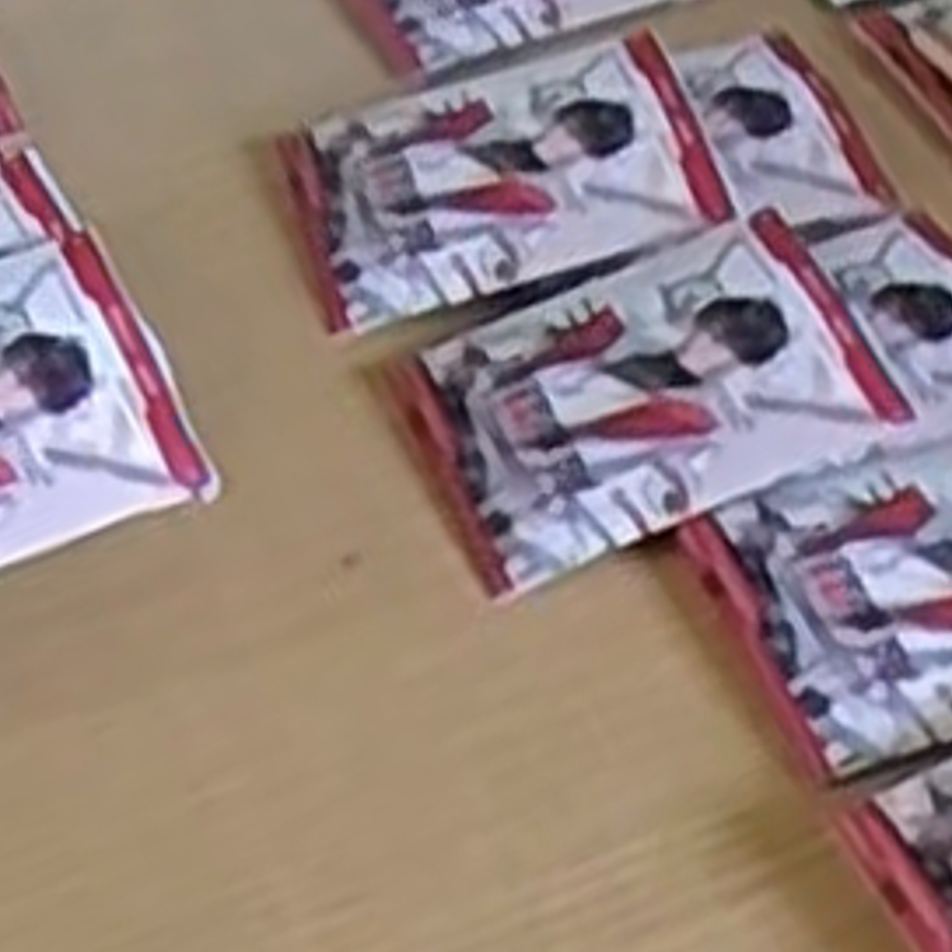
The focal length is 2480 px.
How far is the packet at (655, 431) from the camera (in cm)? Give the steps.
Edges: (435, 484), (845, 309)
Real size ~ 10.2 cm
Size in the image = sqrt((845 - 435)**2 + (484 - 309)**2) = 446 px
Distance = focal length * real size / size in the image = 2480 * 10.2 / 446 = 56.7 cm
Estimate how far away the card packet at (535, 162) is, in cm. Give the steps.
Edges: (302, 239), (698, 122)
Real size ~ 10.4 cm
Size in the image = sqrt((698 - 302)**2 + (239 - 122)**2) = 413 px
Distance = focal length * real size / size in the image = 2480 * 10.4 / 413 = 62.5 cm
